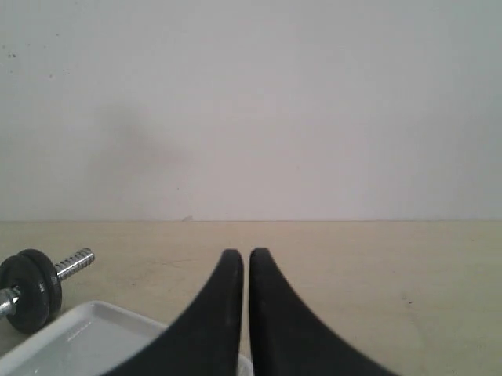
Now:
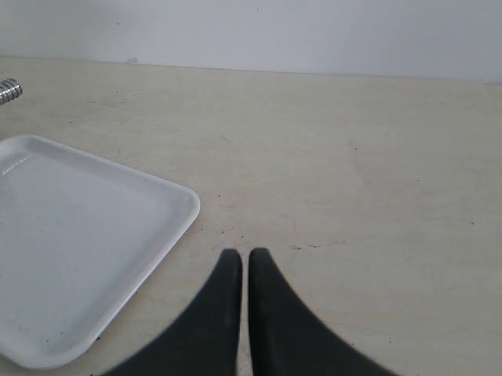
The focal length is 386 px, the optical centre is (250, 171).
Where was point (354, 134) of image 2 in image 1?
[405, 285]
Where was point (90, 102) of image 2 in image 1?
[150, 262]
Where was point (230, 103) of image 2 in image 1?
[278, 257]
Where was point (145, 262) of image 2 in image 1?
out of view
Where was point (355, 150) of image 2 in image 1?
[409, 304]
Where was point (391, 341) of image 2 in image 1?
out of view
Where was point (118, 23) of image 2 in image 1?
[177, 189]
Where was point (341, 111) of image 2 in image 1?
[389, 260]
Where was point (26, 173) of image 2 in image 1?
[90, 341]
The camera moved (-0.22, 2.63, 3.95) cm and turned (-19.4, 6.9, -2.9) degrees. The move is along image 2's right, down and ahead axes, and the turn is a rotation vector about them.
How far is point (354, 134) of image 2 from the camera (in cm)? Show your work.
Match in image 1: (405, 285)
Lens distortion: small
With the camera's turn undone = (405, 285) rotated by (19.4, -6.9, 2.9) degrees = (346, 155)
Shift in y = 155 - 134 = 21 px
Pixels from centre = 155 - 171 = -16 px
Depth = (focal length * move down - pixels from centre * move ahead) / shift = (386 * 2.63 - (-16) * 3.95) / 21 = (1015.18 - (-63.2)) / 21 = 1078.38 / 21 = 51.4 cm
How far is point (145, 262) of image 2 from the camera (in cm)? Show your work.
Match in image 1: out of view, so can't triangulate
Depth: about 33.1 cm
